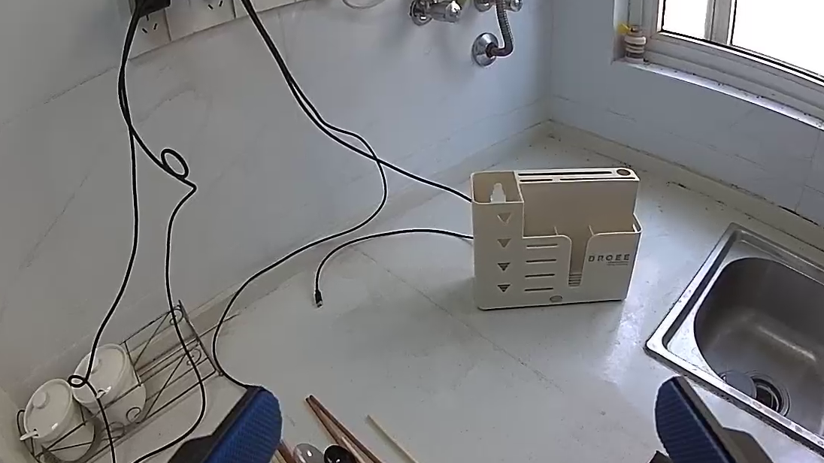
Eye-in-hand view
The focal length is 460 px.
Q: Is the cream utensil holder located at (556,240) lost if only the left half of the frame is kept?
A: yes
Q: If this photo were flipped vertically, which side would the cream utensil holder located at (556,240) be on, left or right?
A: right
